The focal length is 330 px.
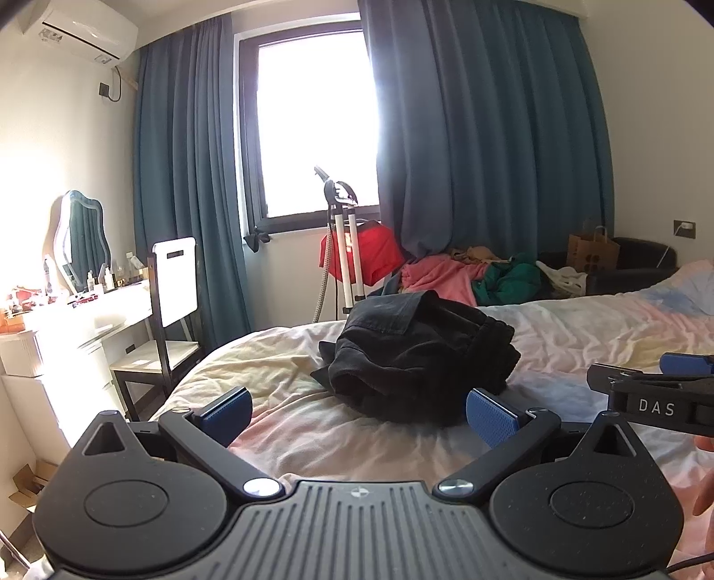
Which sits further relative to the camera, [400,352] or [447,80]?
[447,80]

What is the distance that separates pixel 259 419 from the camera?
48.1 centimetres

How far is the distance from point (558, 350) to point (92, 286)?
199.1cm

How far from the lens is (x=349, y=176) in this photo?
6.278 ft

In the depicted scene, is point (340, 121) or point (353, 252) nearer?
point (353, 252)

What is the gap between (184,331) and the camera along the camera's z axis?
1.830 m

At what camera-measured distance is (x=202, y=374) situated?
2.097ft

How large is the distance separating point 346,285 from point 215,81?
1693 mm

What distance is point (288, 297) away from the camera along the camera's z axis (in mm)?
2036

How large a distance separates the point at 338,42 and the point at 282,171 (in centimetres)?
101.7

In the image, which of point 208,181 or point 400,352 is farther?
point 208,181

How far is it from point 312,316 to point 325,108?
1333 mm

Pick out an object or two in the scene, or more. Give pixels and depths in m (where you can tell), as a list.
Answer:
- bed stand blue curtains (482, 147): 1.692 m
- steamer stand (343, 249): 1.413 m
- white chair (174, 285): 1.325 m
- red garment (379, 254): 1.548 m
- bright window (317, 125)

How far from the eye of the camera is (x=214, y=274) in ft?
6.171

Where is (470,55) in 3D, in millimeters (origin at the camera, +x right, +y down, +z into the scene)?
(677, -1577, 1519)

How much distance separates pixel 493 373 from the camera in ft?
1.535

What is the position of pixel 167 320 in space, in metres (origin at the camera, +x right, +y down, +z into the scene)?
(-0.847, 0.039, 1.287)

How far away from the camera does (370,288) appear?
168.9cm
